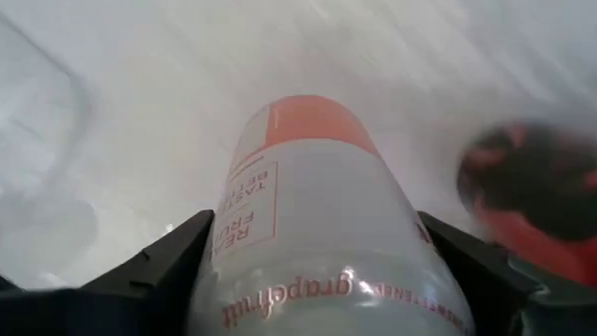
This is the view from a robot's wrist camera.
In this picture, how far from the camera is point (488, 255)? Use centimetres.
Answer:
7.3 centimeters
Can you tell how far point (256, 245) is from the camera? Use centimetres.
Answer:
6.7 centimeters
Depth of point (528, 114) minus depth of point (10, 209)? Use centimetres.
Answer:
-4.1 centimeters
